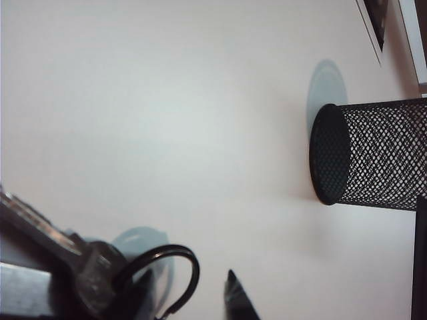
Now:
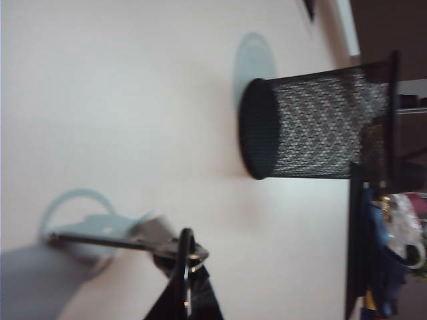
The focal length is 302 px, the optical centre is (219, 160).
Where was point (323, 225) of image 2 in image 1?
[388, 261]
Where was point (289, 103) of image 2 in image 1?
[360, 129]
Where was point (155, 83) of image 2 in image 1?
[241, 106]
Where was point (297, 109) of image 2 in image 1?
[368, 135]
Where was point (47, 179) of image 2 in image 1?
[155, 187]
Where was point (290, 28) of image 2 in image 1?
[361, 55]
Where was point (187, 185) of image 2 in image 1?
[261, 203]
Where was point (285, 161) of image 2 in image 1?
[354, 189]
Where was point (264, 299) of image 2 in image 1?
out of view
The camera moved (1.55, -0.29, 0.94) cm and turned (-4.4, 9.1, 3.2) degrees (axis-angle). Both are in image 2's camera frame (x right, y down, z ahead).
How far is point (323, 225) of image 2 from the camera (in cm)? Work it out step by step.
Match in image 1: (388, 261)
Lens distortion: small
Corrected for the turn = (388, 261) rotated by (4.4, -9.1, -3.2) degrees = (331, 222)
Parallax in x = 331 - 323 = 8 px, too small to triangulate
Estimated depth ≈ 46.9 cm
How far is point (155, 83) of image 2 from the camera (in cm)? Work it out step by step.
Match in image 1: (241, 106)
Lens distortion: small
Corrected for the turn = (241, 106) rotated by (4.4, -9.1, -3.2) degrees = (189, 82)
Parallax in x = 189 - 155 = 34 px
Pixels from centre = 189 - 219 = -30 px
Depth = (focal length × move right - pixels from centre × move ahead) / parallax = (302 × 1.55 - (-30) × 0.94) / 34 = (468.1 - (-28.2)) / 34 = 496.3 / 34 = 14.6 cm
